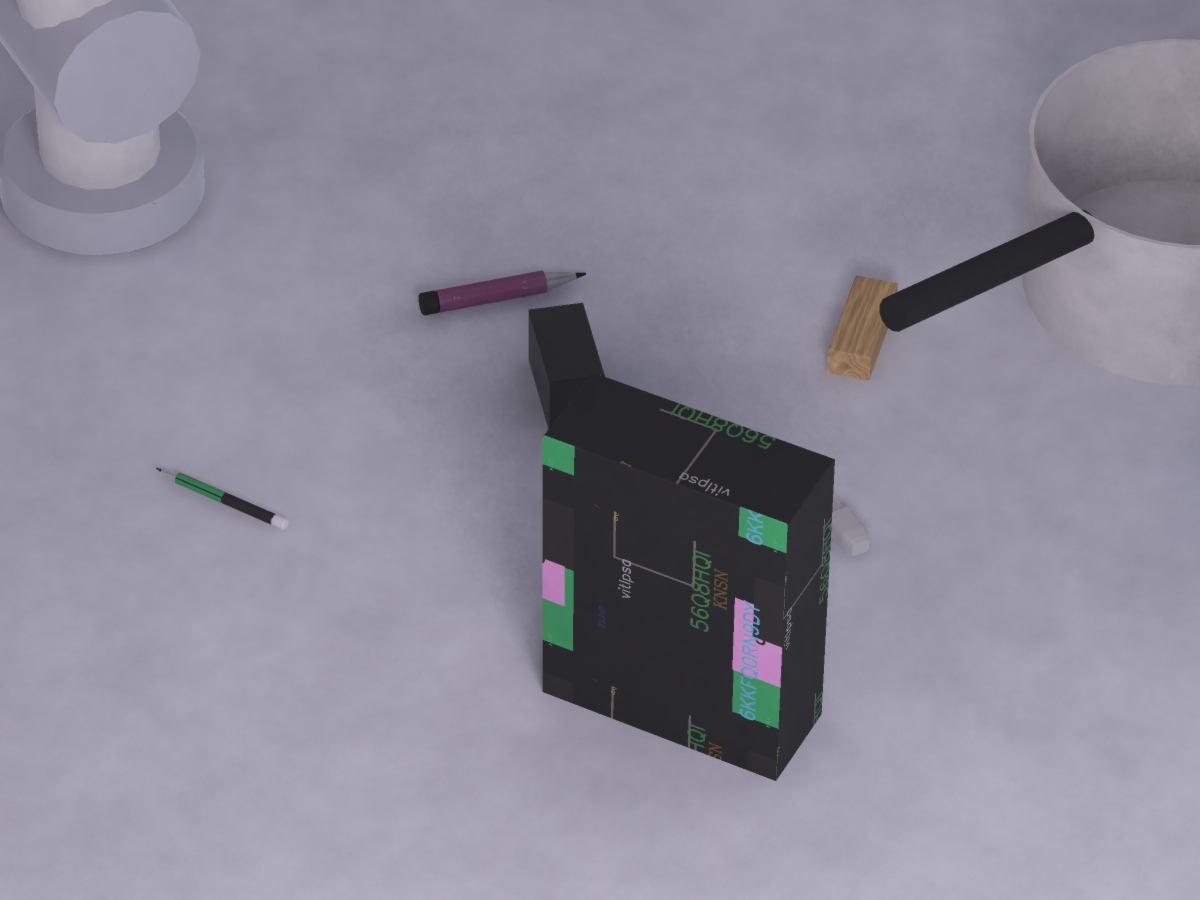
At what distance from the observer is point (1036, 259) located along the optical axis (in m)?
3.202

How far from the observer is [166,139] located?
3.402 meters

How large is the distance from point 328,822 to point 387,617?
16.6 cm

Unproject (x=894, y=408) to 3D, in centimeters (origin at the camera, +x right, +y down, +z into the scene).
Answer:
(18.1, -2.5, 327.6)

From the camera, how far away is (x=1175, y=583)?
316.8 cm

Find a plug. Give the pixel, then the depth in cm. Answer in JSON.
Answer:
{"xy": [848, 530], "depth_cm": 317.8}

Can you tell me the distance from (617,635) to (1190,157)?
0.605 metres

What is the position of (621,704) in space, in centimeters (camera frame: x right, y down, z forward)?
(1.2, 14.6, 307.0)

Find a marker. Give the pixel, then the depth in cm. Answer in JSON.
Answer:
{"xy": [492, 291], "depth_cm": 333.4}

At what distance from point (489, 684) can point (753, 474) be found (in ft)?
0.836

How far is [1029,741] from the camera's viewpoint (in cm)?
307.3

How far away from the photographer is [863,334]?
3295 mm

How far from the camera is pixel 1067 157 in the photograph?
3.381m

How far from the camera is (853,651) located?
3.124 m

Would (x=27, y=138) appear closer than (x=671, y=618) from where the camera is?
No

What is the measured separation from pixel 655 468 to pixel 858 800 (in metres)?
0.244

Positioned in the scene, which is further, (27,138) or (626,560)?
(27,138)

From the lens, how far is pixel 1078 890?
2.990 metres
